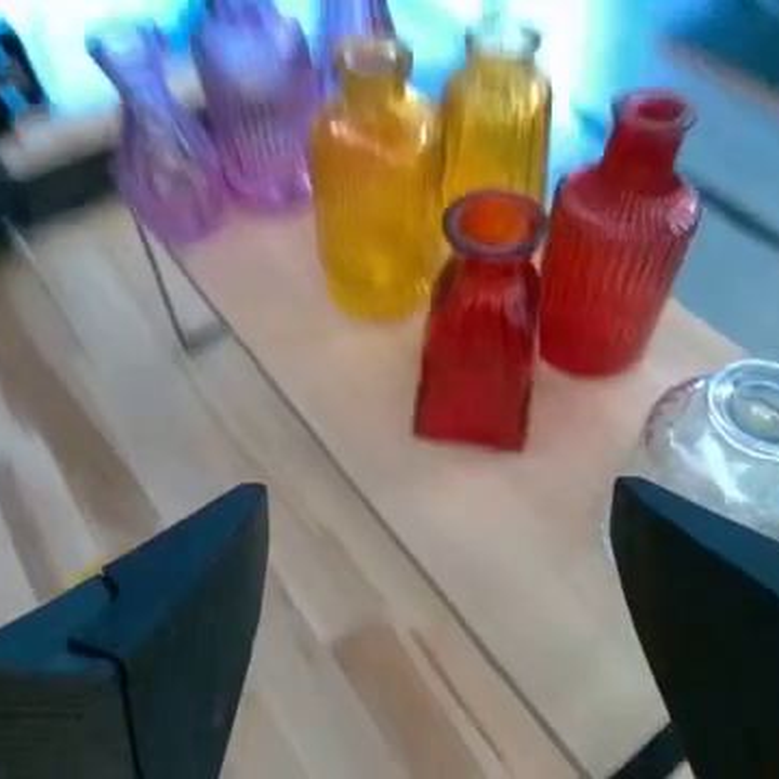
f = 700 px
Seen by the camera, which item is not farther left, the red vase at 624,223 or the yellow vase at 373,137? -> the red vase
If we keep only the pixel columns to the left of the red vase at 624,223's center, is the yellow vase at 373,137's center kept? -> yes
